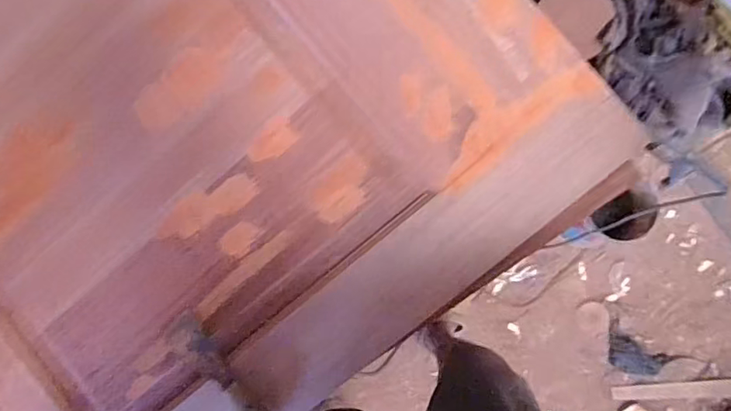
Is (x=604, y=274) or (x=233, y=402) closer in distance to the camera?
(x=233, y=402)

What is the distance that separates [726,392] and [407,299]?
134.4 centimetres

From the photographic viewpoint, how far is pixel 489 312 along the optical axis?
1.54 metres

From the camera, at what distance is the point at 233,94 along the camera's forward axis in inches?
25.14

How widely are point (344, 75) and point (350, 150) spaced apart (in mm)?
87

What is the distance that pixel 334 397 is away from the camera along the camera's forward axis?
1448mm

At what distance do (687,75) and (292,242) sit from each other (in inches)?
19.20

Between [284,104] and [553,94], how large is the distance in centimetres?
30.0

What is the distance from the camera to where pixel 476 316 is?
1.54 m

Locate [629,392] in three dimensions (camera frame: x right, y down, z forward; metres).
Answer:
(0.715, 0.511, 1.525)

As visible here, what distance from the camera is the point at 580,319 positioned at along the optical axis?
60.86 inches

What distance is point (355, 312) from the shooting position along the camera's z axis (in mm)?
618

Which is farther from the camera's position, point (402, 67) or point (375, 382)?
point (375, 382)

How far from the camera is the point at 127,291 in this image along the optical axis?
0.63m

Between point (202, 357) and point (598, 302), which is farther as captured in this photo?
point (598, 302)

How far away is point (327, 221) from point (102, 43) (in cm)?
35.0

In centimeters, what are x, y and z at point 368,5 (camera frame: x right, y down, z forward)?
(0.2, -22.8, 63.5)

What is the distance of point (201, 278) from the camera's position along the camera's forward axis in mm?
628

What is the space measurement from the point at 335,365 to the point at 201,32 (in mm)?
425

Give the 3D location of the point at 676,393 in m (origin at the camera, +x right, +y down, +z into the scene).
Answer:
(0.835, 0.511, 1.525)

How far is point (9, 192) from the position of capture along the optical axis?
25.79 inches
